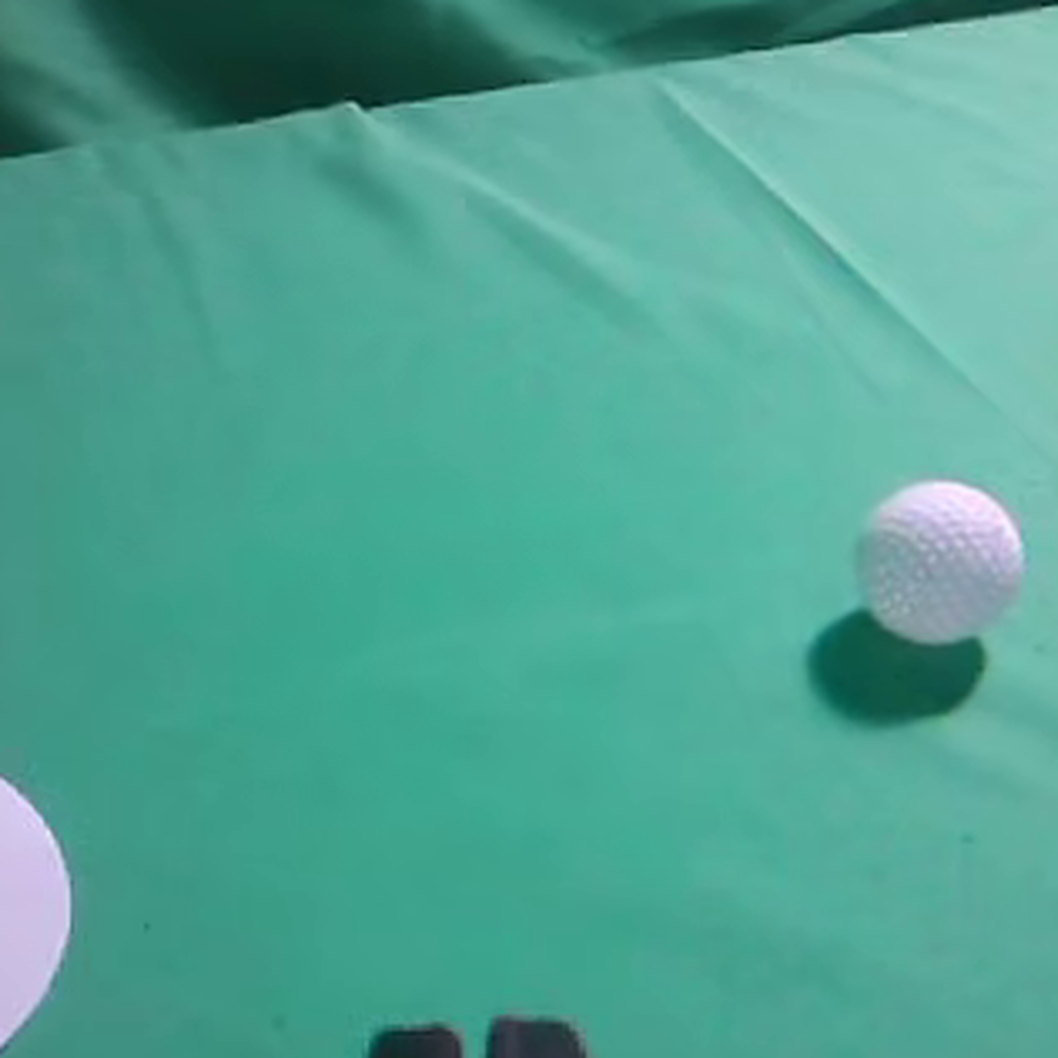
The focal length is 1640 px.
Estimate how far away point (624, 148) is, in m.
0.649
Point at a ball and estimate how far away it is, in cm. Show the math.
Location: (939, 564)
Opposite edges: (858, 564), (1022, 564)
Size in the image = 1022 − 858 = 164 px
Actual size ≈ 3.8 cm
Depth = focal length × actual size ÷ size in the image = 1640 × 3.8 ÷ 164 = 38.0 cm
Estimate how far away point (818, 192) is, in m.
0.617
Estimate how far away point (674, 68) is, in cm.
71.2
